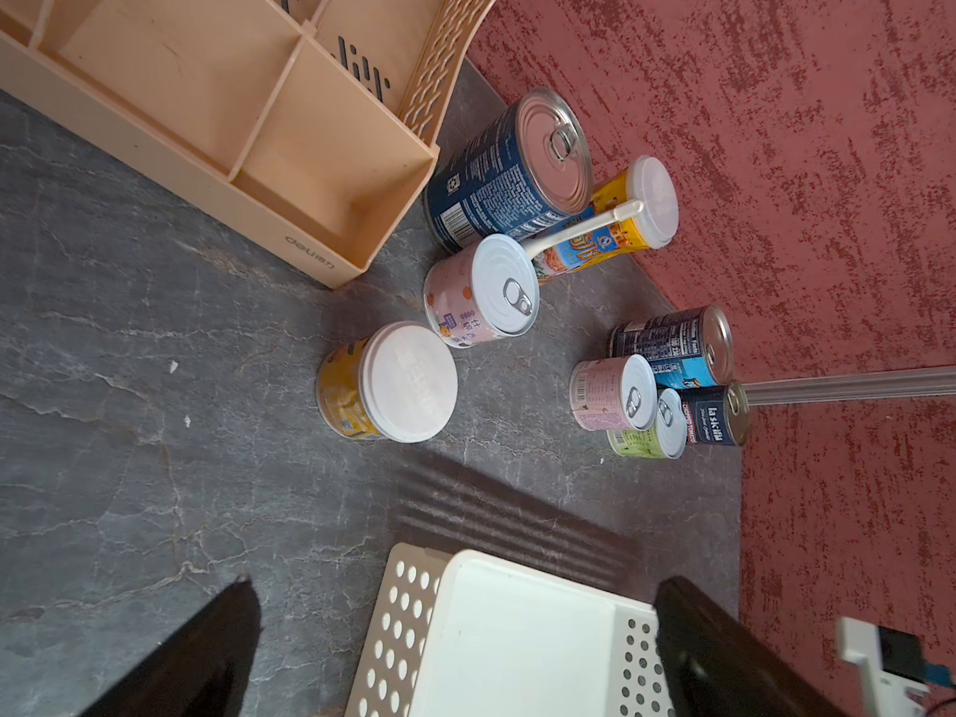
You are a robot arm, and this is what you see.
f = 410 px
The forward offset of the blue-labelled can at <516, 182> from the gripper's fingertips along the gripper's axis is 9.7 inches.
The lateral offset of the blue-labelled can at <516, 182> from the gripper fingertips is 1.7 inches to the right.
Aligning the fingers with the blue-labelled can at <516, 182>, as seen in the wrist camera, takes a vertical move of 2.5 inches up.
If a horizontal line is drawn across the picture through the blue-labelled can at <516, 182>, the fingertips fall below it.
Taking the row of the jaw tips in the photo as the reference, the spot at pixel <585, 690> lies below it.
